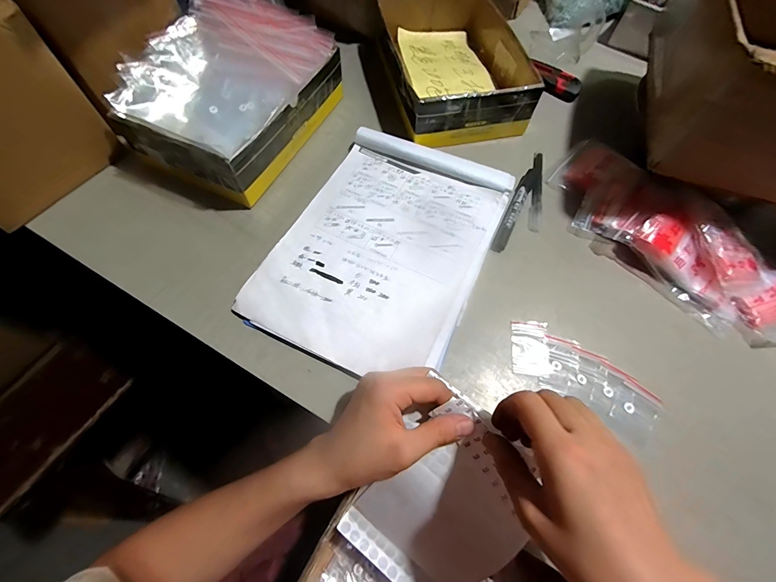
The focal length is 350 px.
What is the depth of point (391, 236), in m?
0.409
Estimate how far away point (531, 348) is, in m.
0.373
